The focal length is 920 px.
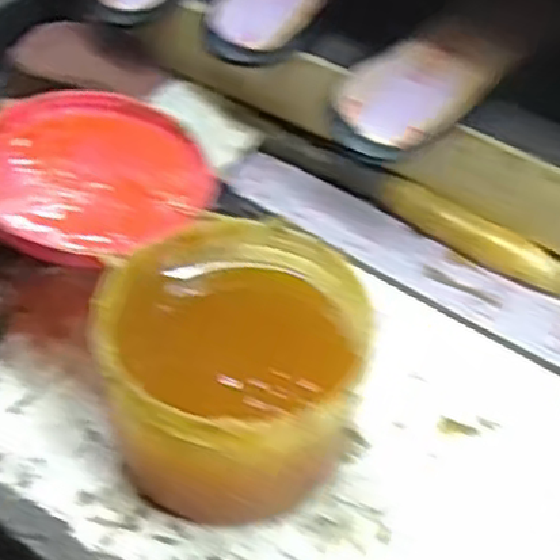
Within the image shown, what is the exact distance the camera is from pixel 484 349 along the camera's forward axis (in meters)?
0.50

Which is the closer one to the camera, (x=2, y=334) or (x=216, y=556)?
(x=216, y=556)

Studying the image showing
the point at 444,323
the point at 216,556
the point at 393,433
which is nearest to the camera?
the point at 216,556

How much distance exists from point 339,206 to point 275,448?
0.24 m

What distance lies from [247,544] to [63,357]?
0.14 metres

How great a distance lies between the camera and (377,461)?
17.72 inches

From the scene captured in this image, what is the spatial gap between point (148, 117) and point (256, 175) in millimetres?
112

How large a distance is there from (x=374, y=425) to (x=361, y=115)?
0.17 m

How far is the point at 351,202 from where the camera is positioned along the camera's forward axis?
0.58m

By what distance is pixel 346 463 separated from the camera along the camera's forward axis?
44.7 cm

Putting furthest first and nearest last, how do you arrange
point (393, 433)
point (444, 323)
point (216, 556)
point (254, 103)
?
point (254, 103), point (444, 323), point (393, 433), point (216, 556)

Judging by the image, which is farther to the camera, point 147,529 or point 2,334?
point 2,334

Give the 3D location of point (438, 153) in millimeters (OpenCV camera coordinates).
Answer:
(86, -69, 516)

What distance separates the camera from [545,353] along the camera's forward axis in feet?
1.65

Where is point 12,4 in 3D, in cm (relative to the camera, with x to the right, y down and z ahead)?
(-18.7, -19.2, 63.8)

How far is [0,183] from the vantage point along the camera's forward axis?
0.45 meters

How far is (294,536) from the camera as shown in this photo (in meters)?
0.41

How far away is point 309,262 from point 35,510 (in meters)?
0.17

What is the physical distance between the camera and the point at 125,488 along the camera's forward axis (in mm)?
431

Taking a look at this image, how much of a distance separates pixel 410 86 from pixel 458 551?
247 millimetres

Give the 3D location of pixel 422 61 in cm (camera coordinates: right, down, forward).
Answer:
(7.8, -12.0, 51.8)

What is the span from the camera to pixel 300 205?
1.872 ft

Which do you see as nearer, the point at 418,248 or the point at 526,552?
the point at 526,552
